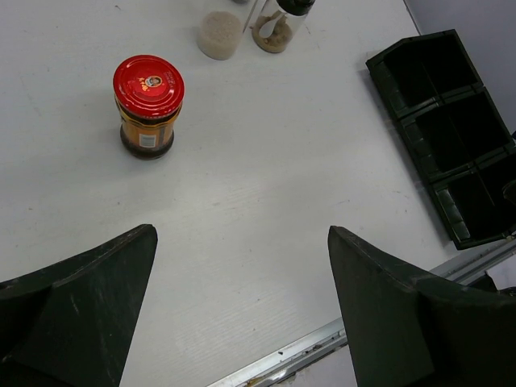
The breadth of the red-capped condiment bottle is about 6.2 centimetres.
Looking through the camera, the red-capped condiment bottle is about 30.0 centimetres away.
